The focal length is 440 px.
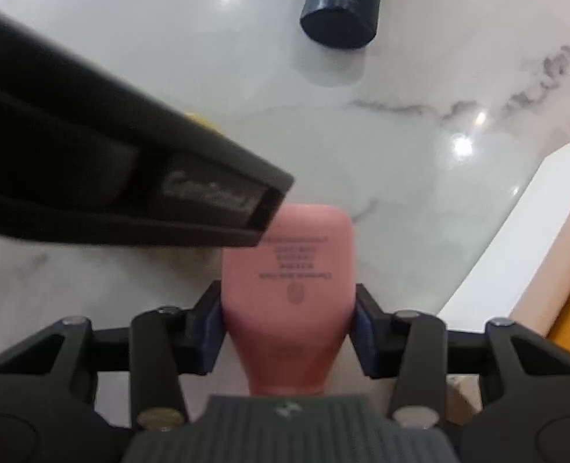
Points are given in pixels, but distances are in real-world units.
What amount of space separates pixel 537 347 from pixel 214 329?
0.280 ft

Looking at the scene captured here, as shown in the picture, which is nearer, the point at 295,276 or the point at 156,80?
the point at 295,276

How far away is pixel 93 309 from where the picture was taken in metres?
0.179

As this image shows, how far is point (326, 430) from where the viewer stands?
0.060 meters

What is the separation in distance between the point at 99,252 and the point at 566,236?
19.6cm

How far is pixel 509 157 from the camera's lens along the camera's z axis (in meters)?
0.217

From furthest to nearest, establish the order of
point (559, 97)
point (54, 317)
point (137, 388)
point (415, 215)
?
1. point (559, 97)
2. point (415, 215)
3. point (54, 317)
4. point (137, 388)

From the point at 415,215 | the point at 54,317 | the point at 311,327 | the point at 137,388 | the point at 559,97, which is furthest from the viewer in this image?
the point at 559,97

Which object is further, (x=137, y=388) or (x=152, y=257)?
(x=152, y=257)

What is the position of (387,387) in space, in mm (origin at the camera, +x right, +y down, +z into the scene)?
(44, 69, 178)

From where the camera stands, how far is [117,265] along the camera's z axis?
0.184m

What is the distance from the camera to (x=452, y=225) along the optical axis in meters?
0.203

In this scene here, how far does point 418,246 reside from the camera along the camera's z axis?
0.198 meters

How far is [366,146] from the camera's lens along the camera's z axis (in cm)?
21.0

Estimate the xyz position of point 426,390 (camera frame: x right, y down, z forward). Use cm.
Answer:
(2.5, 2.9, 7.3)

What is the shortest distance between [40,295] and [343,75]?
18.9cm

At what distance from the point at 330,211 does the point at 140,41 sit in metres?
0.160

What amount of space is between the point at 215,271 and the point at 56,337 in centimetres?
10.2

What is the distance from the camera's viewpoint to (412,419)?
64mm

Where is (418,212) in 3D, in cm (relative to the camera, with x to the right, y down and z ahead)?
(6.4, -0.8, 20.3)

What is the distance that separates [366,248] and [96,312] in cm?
12.5

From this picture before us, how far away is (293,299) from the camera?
0.428 ft

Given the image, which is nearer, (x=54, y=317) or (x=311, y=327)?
(x=311, y=327)
